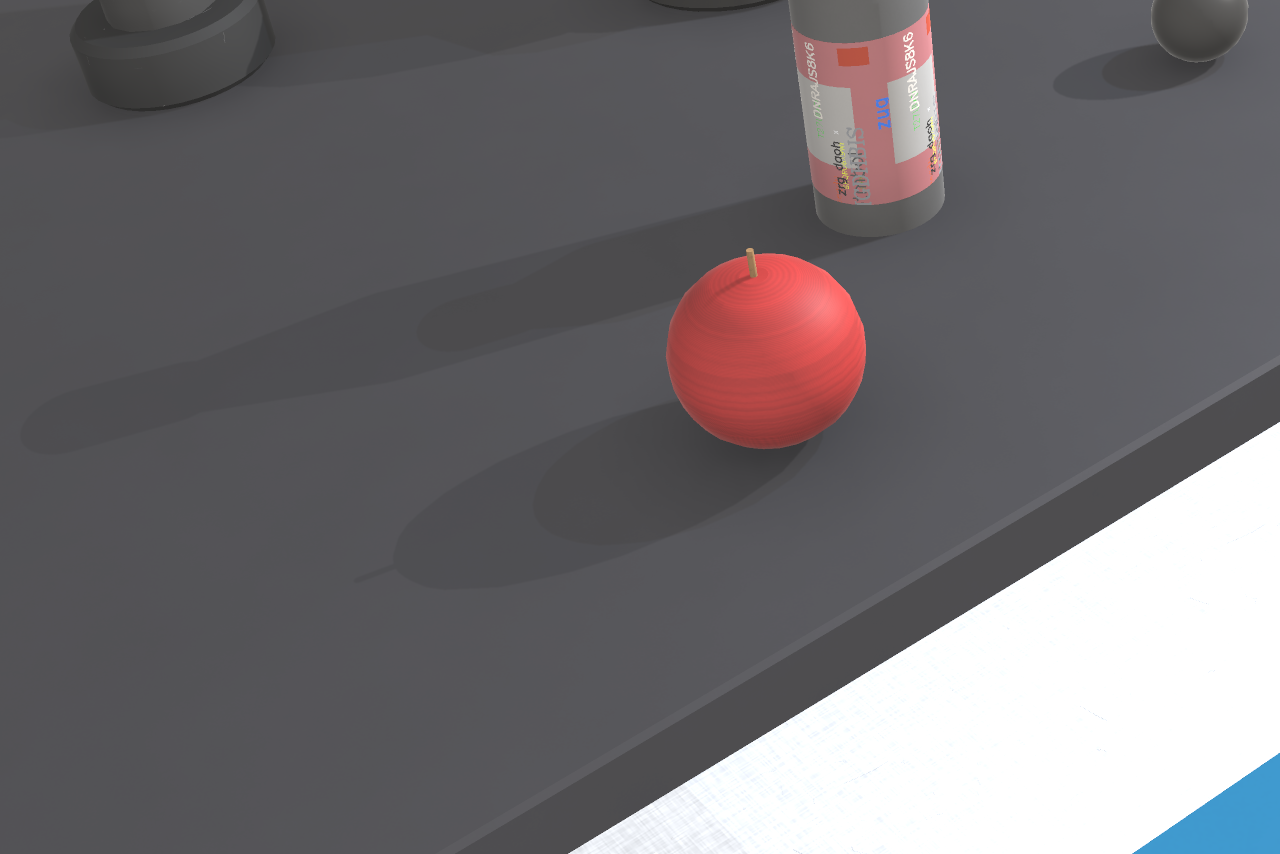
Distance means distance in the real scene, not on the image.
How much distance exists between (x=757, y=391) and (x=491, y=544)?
0.105m

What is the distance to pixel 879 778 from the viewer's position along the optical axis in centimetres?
143.6

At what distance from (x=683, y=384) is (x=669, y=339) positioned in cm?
1.8

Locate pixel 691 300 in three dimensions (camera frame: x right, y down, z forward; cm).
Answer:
(1.7, -4.3, 66.0)

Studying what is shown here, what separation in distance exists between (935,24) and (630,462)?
32.4 centimetres

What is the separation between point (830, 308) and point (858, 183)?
126mm

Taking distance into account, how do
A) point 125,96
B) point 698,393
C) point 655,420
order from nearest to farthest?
point 698,393 → point 655,420 → point 125,96

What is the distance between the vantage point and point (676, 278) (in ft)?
2.546

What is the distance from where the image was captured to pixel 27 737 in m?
0.631

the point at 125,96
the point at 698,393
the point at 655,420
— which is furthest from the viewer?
the point at 125,96

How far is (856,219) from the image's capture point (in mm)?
773

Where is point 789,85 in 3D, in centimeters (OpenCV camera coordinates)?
(6.7, -15.3, 88.3)

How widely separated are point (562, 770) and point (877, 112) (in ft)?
0.966

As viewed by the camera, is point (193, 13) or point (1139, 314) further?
point (193, 13)

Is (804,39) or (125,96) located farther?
(125,96)

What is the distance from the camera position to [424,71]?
37.60 inches

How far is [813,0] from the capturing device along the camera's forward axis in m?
0.721

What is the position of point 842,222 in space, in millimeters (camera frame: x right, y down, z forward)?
(80, -81, 778)

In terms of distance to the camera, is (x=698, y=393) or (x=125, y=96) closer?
(x=698, y=393)

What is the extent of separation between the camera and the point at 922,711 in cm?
148.1

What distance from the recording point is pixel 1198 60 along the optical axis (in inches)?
32.64

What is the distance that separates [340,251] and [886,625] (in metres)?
0.325

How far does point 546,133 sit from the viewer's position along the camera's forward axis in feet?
2.907
